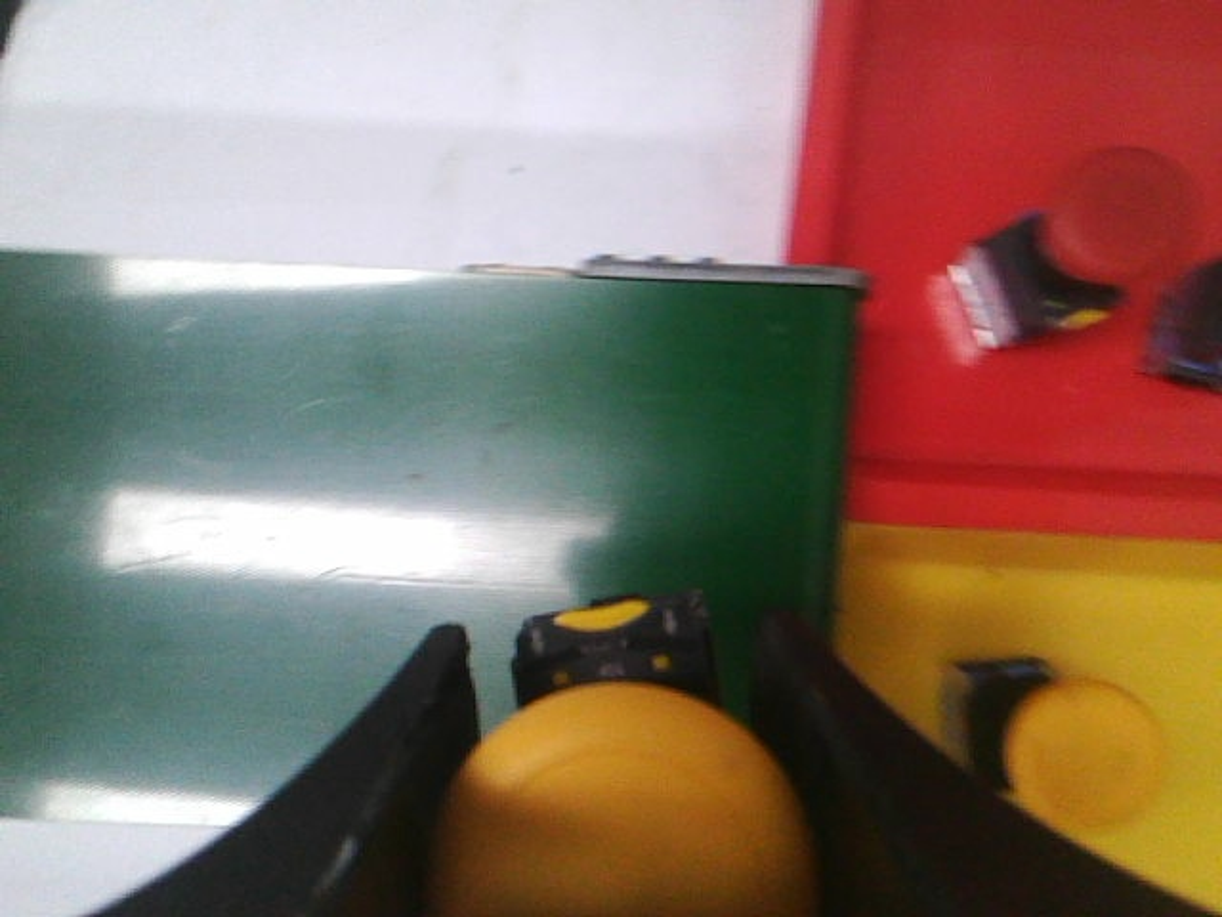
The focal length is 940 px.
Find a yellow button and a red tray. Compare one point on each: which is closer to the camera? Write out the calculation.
Yellow button: at (1083, 753), depth ≈ 23.2 cm
Red tray: at (951, 106), depth ≈ 33.3 cm
Comparison: 23.2 < 33.3
Closer: yellow button
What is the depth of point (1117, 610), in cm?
30.7
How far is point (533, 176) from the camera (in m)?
0.335
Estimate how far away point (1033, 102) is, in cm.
33.2
